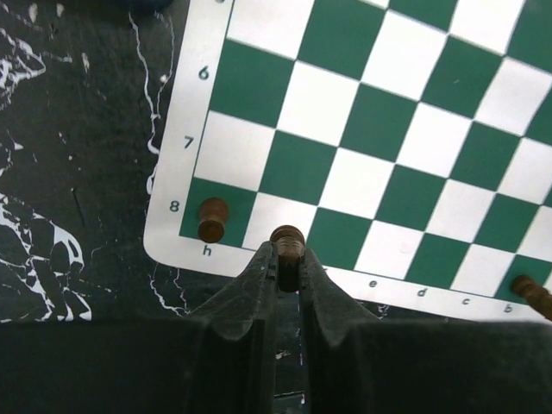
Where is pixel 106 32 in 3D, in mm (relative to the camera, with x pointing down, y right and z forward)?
(-84, -81, 182)

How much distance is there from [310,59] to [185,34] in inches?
2.51

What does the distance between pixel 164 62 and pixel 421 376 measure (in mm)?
193

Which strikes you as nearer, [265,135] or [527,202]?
[265,135]

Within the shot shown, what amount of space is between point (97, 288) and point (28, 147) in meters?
0.09

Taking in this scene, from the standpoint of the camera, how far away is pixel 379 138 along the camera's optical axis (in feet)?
0.69

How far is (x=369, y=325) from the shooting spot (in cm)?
3.3

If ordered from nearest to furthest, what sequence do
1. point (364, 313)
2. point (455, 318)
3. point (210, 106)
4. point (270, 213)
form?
point (364, 313), point (210, 106), point (270, 213), point (455, 318)

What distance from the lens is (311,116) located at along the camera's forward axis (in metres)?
0.20

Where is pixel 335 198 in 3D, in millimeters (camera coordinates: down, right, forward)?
(-5, 36, 221)

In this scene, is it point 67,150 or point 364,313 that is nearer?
point 364,313

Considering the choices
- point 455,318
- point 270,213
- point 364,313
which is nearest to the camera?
point 364,313

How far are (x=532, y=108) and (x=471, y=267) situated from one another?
10.8 cm

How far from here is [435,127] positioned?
21.2cm

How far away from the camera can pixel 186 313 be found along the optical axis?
239 millimetres

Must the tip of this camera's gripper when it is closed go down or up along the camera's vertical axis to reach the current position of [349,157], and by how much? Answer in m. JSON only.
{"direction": "up", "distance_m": 0.048}

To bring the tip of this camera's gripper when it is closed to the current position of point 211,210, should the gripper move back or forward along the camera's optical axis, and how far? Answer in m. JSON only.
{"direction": "forward", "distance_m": 0.058}

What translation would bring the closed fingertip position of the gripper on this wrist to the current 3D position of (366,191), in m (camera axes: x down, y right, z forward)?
(-0.029, 0.049, 0.072)

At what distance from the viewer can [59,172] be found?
0.20 m

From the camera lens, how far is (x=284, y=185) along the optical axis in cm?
21.5

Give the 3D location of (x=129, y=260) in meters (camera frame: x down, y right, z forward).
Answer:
(0.031, -0.086, 0.223)

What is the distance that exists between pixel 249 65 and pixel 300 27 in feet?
0.10

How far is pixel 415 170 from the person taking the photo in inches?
8.66

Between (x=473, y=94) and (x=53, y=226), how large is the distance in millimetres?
248

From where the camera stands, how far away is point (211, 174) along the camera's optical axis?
0.21 meters

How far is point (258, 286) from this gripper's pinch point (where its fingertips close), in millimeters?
52

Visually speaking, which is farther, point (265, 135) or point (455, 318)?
point (455, 318)
